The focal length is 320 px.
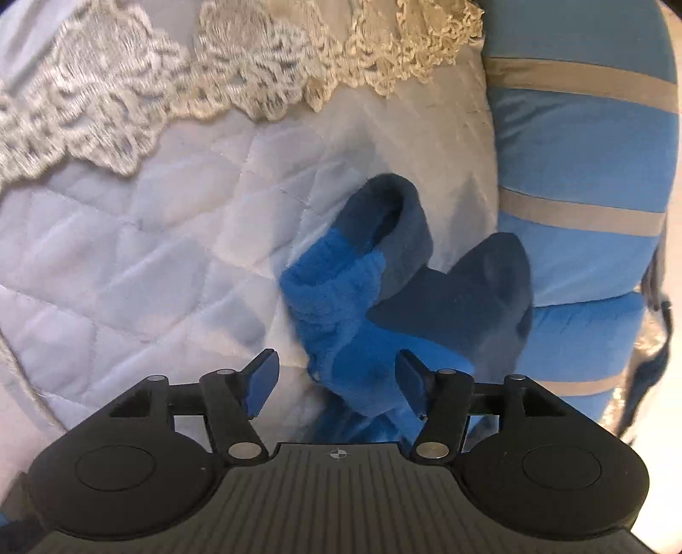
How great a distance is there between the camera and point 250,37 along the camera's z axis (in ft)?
0.40

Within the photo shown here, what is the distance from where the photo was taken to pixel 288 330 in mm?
193

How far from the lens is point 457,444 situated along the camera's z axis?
62mm

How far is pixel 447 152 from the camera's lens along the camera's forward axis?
295 millimetres

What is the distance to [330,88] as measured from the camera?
172mm

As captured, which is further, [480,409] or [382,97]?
[382,97]

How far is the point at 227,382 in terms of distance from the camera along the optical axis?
0.09m

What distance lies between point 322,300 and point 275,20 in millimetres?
164

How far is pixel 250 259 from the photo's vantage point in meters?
0.17

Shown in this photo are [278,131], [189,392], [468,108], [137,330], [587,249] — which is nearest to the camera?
[189,392]

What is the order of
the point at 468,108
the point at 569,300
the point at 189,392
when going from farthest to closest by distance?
the point at 569,300
the point at 468,108
the point at 189,392

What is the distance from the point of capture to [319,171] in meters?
0.19

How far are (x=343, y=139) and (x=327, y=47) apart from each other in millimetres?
66

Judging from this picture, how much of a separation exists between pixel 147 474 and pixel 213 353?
11.6cm

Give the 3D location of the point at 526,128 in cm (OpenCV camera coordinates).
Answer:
(25.3, -21.2, 33.4)

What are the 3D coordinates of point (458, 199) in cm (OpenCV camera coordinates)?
(13.4, -9.7, 32.8)

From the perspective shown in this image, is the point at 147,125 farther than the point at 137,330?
No

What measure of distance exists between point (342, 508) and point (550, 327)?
61.8 centimetres

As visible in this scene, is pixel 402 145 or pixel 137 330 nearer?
pixel 137 330

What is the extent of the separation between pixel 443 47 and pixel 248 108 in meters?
0.25

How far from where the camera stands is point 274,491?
1.94 inches

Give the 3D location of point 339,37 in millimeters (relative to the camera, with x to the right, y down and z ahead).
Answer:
(1, -169, 168)

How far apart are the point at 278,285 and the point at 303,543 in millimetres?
153
